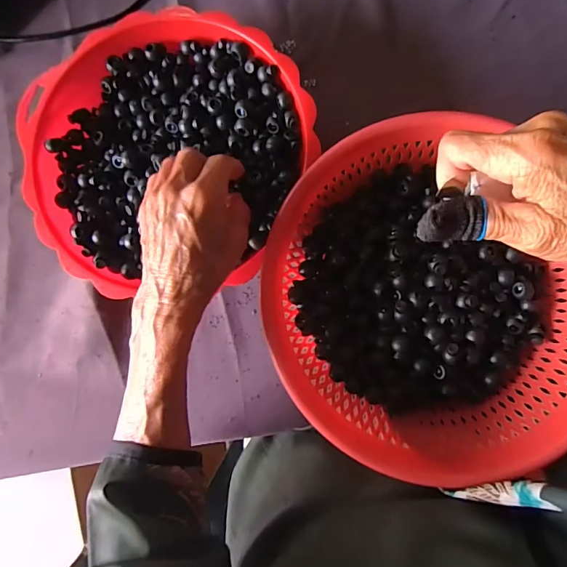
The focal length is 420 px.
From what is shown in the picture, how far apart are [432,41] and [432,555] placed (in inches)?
16.48

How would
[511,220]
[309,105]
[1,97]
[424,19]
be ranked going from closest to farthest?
[511,220] < [309,105] < [424,19] < [1,97]

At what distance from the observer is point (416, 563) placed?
0.251 m

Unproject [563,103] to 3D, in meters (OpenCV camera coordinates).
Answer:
(0.265, -0.171, 0.374)

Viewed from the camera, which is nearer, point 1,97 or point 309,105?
point 309,105

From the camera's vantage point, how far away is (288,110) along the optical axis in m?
0.345

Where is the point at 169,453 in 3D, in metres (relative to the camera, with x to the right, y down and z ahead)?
(-0.075, 0.112, 0.302)

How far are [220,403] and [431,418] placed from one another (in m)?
0.189

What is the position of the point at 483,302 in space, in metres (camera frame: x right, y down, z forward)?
(0.162, 0.013, 0.339)

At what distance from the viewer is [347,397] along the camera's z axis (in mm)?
352

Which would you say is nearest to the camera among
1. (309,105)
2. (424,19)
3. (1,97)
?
(309,105)

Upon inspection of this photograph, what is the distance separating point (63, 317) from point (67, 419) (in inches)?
3.87

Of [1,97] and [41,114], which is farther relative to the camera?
[1,97]

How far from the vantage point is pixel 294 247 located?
346 millimetres

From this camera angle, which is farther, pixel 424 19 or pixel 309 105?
pixel 424 19

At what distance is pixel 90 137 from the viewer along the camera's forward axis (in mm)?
388

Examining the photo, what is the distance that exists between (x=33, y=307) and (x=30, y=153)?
0.513ft

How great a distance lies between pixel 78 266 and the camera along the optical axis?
35.5 cm

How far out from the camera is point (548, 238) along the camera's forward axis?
18.6 centimetres

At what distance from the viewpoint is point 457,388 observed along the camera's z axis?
1.146 feet

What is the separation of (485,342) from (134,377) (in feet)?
0.885

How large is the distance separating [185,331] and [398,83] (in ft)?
1.016

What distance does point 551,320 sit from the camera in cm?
34.6
